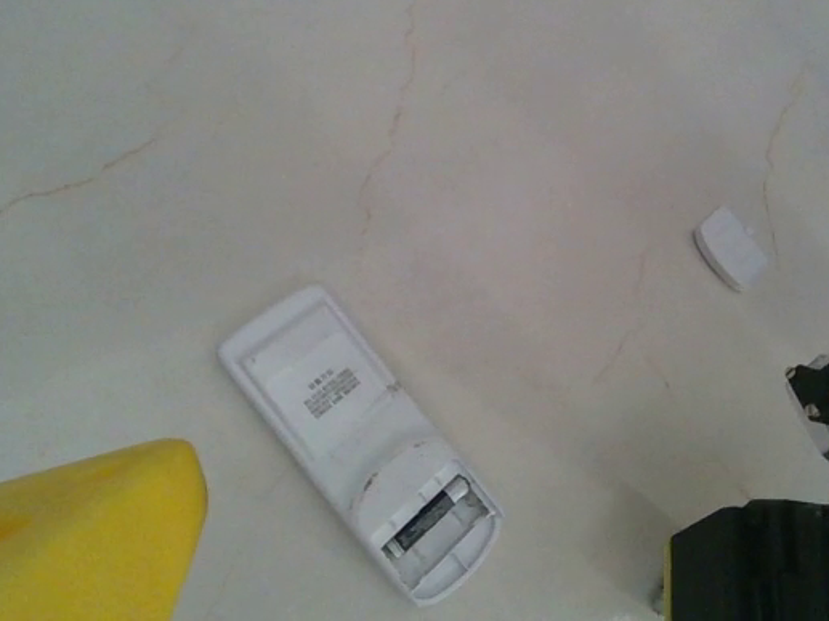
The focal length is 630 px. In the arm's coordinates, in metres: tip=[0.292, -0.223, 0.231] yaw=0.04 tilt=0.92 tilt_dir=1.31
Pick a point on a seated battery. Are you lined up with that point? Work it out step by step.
Seated battery: pixel (424, 520)
Spot straight below the gripper: (350, 499)
Gap right in the image ≈ 0.033 m
Gap up in the image ≈ -0.008 m
Image right, in the arm's axes = (cos(yaw), sin(yaw)) = (cos(0.04), sin(0.04)) = (0.999, 0.040)
Image up, in the arm's axes = (-sin(yaw), cos(yaw)) = (-0.040, 0.999)
Move = gap right * image right + gap up * image up = 0.033 * (0.999, 0.040) + (-0.008) * (-0.040, 0.999) = (0.033, -0.007) m
New position = tip + move = (0.292, -0.223) + (0.033, -0.007) = (0.325, -0.230) m
Length of the move = sqrt(0.033^2 + (-0.007)^2) = 0.034 m
Lined up (within 0.02 m)? 0.034 >= 0.02, so no
